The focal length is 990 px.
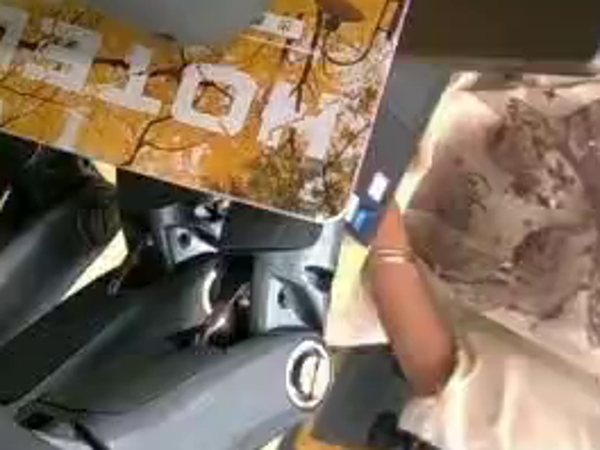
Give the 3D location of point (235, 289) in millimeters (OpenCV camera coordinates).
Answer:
(-9, 8, 131)

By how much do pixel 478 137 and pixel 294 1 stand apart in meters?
0.895

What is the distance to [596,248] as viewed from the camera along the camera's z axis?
35.93 inches

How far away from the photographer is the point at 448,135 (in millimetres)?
1012

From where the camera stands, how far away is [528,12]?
0.255 metres

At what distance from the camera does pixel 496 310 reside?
0.953m

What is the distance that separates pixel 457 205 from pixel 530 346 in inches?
5.94

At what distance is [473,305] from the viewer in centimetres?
97.0

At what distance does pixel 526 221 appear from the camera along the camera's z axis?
3.108 feet

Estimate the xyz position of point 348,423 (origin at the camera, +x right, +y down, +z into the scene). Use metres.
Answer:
(0.101, 0.421, 2.155)

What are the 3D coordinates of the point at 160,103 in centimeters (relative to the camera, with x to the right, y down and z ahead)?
(-1.7, -1.5, 12.0)

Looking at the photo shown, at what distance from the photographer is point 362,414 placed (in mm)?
2188

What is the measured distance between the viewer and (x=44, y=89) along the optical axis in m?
0.121

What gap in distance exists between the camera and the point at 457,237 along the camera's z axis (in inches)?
38.45
